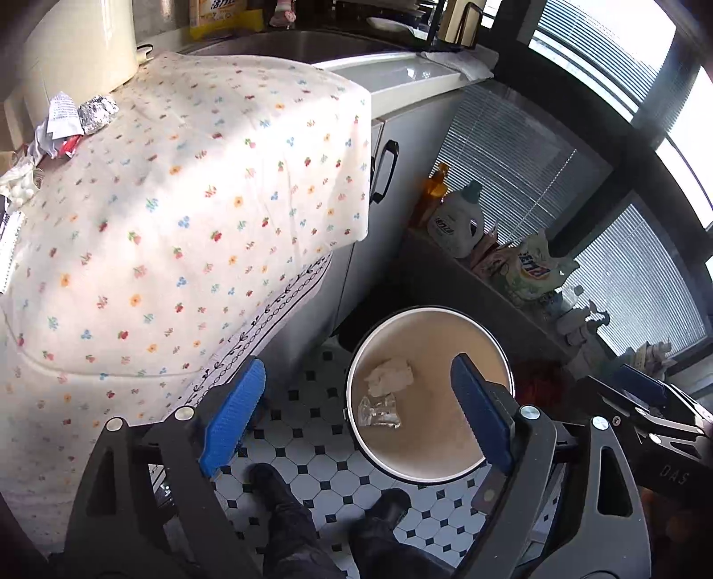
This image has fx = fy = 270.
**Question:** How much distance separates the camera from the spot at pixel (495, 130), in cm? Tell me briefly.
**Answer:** 58.8cm from the camera.

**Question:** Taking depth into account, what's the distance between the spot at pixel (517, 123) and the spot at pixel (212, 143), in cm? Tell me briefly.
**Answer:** Just about 72.5cm.

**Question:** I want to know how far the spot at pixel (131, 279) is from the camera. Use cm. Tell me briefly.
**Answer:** Its depth is about 11.3cm.

